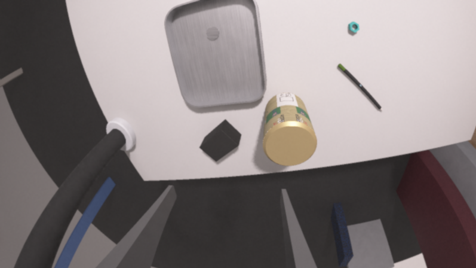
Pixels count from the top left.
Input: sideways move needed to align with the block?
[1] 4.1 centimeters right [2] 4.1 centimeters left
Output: [2] 4.1 centimeters left
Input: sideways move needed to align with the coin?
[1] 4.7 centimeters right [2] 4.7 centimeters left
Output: [2] 4.7 centimeters left
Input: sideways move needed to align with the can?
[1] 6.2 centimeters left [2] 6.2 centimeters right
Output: [2] 6.2 centimeters right
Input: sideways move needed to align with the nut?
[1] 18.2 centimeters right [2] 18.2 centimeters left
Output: [1] 18.2 centimeters right
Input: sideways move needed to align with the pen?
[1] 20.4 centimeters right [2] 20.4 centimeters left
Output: [1] 20.4 centimeters right
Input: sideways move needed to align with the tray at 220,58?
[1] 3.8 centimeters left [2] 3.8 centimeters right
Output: [1] 3.8 centimeters left
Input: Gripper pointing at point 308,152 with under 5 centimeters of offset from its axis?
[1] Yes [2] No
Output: [2] No
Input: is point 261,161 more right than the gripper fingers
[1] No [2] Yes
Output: [2] Yes
